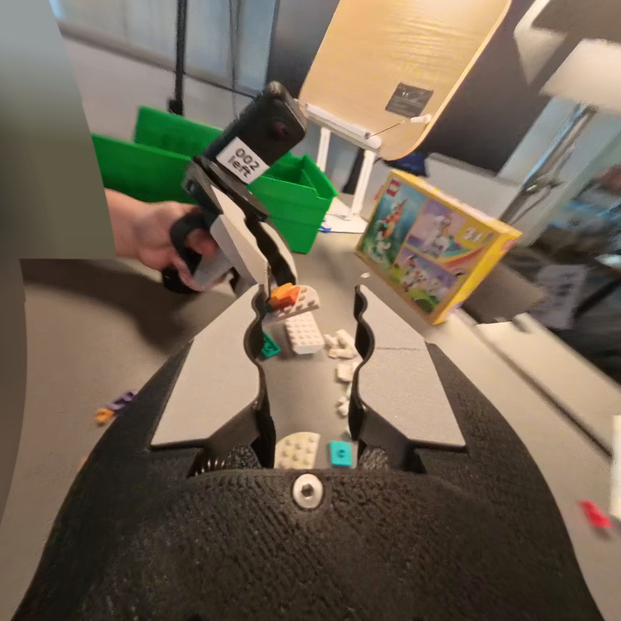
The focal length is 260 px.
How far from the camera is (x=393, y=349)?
0.296 ft

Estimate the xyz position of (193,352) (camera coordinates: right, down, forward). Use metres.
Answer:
(-0.040, 0.014, 0.089)

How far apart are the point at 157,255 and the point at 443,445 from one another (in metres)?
0.258

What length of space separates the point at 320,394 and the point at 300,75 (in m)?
1.461

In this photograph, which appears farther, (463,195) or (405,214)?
(463,195)

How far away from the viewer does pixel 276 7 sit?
1004 millimetres

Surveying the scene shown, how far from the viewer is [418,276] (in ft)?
1.230

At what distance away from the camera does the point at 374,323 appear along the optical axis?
102mm

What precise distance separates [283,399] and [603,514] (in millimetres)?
289

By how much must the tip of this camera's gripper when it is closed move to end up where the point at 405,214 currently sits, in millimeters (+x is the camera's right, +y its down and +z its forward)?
(138, -126, 225)

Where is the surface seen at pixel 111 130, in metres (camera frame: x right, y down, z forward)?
(-1.627, -1.469, 2.130)

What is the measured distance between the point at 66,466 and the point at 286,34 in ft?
4.989

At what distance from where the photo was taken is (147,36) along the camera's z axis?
6.185 ft

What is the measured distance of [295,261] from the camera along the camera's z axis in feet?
1.295

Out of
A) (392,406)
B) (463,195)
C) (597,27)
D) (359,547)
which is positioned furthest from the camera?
(463,195)

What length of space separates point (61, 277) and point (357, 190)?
0.481 meters

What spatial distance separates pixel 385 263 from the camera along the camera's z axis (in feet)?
1.378

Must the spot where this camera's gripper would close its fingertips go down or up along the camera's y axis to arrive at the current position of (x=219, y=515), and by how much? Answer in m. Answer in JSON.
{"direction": "down", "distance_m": 0.050}

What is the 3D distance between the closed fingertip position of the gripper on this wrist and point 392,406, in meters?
0.094

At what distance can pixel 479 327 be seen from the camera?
1.318ft

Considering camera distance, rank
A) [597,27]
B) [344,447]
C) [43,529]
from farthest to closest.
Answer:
[597,27], [344,447], [43,529]

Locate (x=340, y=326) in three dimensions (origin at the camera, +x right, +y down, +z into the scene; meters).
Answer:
(0.035, 0.019, 0.311)

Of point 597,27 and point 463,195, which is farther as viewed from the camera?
point 463,195

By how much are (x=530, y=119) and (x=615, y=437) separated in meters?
2.155

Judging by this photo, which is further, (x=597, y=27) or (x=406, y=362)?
(x=597, y=27)

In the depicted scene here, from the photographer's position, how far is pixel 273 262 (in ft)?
0.659

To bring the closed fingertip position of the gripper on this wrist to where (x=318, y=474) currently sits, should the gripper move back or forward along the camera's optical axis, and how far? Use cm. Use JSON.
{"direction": "back", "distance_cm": 10.1}
